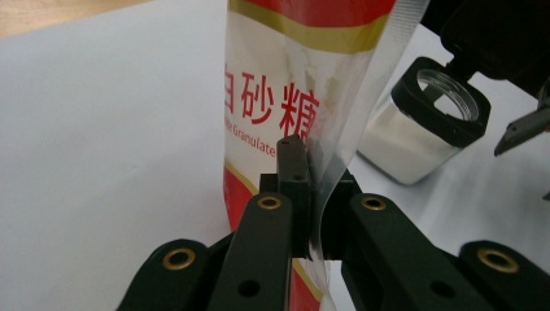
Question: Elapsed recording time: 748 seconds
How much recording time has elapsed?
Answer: The elapsed recording time is 748 seconds.

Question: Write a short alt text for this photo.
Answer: A black gripper holds the edge of a printed bag on a white surface, with a clear container behind it.

Question: For this image, determine the depth of pixel 121,123.
Answer: 216 mm

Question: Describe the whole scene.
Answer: A black gripper with brass-coloured rings at its joints is closed on the edge of a red, white and gold bag with Chinese writing. Behind the bag is a clear container with a black rim and white contents. Everything is set against a plain white surface.

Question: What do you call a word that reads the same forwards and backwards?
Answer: A palindrome

Question: Is the printed bag seen at 273,97 less than 55 mm from the camera?
Answer: no

Question: The jar seen at 420,130 vs pixel 91,210: is the first one nearer the camera?
Answer: no

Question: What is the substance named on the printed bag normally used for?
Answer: Sweetening food and drinks

Question: How far does the camera sit from pixel 453,93?
Answer: 244 mm

